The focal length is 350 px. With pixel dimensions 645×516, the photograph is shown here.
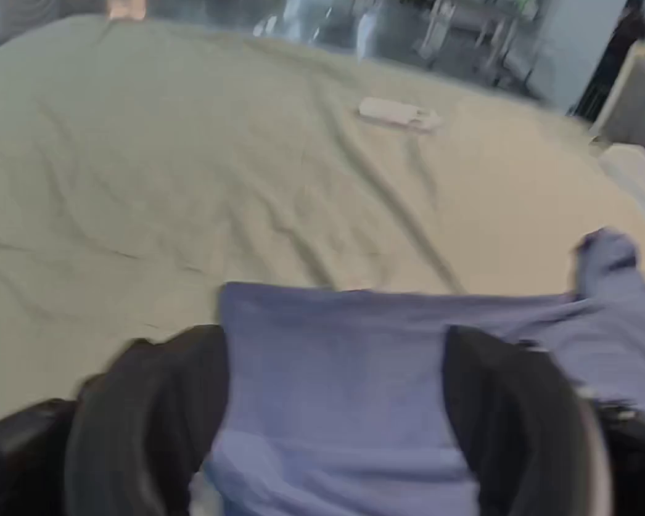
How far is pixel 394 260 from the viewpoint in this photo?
377mm

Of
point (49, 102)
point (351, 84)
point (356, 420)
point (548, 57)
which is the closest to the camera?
point (356, 420)

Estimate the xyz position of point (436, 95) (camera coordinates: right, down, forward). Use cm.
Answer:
(28.8, -39.7, 77.5)

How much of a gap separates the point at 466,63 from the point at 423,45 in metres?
0.518

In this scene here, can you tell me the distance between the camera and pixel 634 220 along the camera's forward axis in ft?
1.886

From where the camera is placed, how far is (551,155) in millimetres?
692

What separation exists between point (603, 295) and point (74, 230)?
665 mm

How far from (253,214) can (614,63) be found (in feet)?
14.676

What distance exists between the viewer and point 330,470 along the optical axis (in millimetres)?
226

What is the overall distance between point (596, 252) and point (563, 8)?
351.9cm

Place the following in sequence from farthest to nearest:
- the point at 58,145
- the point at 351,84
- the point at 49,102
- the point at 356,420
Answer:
the point at 351,84
the point at 49,102
the point at 58,145
the point at 356,420

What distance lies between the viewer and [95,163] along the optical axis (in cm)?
37.6

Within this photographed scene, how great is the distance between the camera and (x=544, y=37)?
2.608m

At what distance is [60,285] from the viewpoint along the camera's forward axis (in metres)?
0.268

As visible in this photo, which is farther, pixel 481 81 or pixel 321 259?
pixel 481 81

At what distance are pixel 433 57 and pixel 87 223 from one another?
353.1 centimetres

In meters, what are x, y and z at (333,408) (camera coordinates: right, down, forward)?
(0.007, 0.117, 0.259)

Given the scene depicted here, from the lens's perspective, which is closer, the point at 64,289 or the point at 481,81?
the point at 64,289

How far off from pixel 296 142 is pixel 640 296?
607 millimetres

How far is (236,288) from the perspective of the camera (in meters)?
0.312

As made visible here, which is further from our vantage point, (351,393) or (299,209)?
(299,209)

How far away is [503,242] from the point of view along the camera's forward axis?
0.436m

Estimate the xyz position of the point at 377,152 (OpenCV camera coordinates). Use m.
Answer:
(0.086, -0.162, 0.521)
